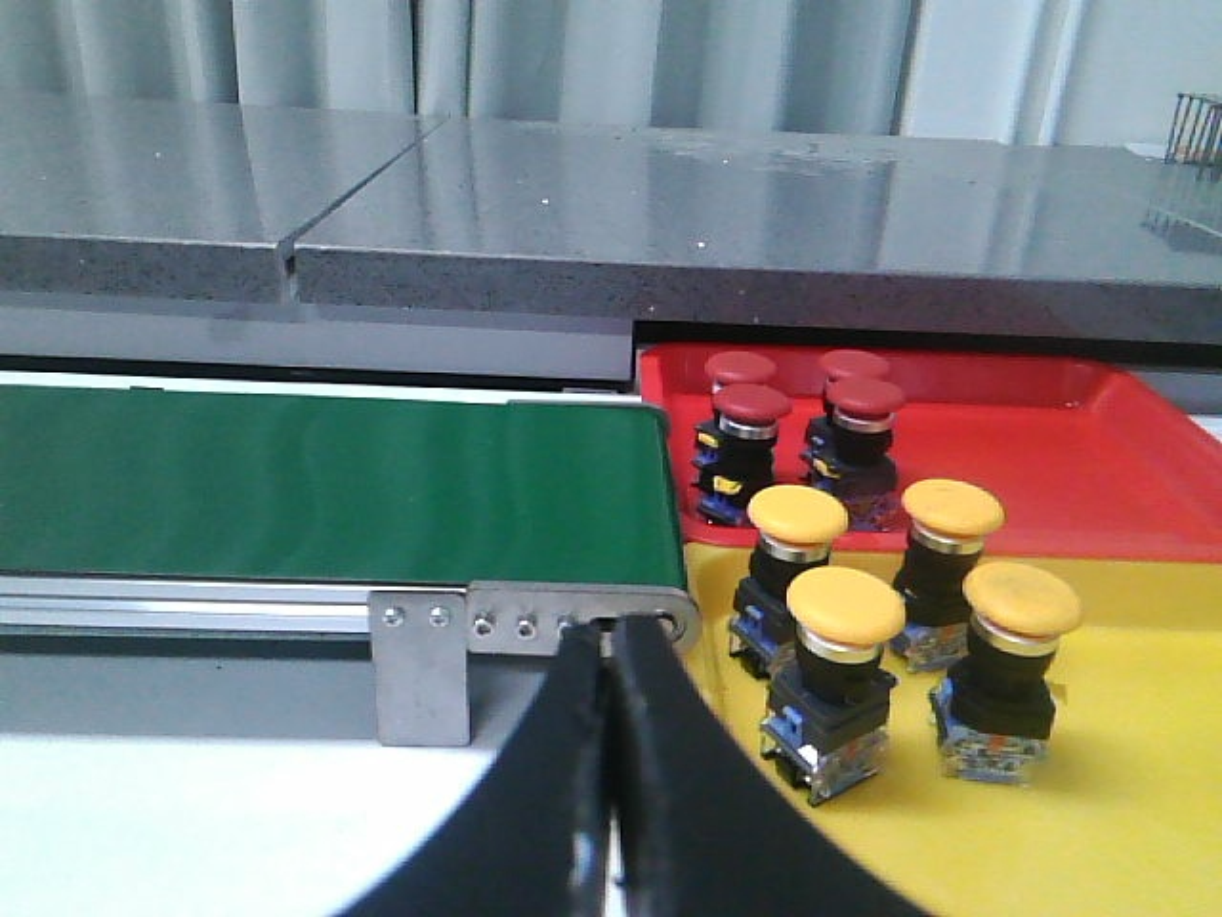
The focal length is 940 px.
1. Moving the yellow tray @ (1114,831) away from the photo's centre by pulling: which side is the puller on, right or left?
Right
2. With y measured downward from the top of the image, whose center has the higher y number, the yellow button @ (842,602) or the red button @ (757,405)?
The yellow button
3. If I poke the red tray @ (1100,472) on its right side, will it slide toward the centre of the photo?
Yes
